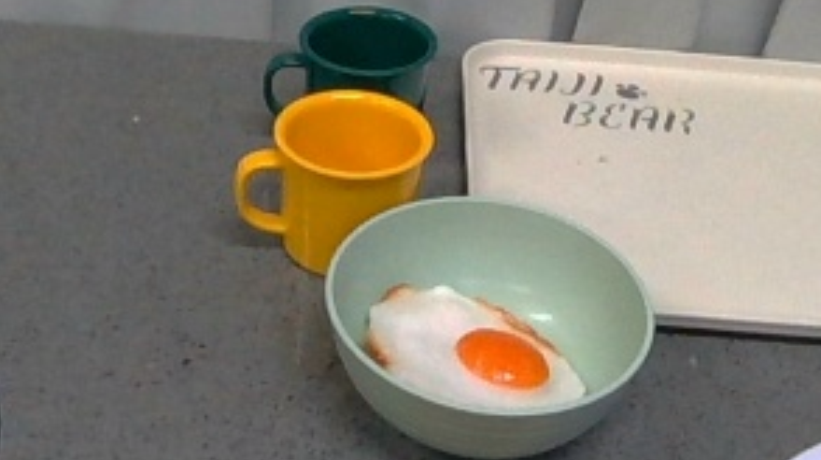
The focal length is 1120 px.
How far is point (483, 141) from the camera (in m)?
0.670
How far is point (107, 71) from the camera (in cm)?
73.0
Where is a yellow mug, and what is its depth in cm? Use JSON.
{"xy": [348, 152], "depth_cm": 57.5}
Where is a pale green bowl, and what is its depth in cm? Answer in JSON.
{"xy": [525, 259], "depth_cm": 51.5}
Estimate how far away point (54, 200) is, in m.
0.605
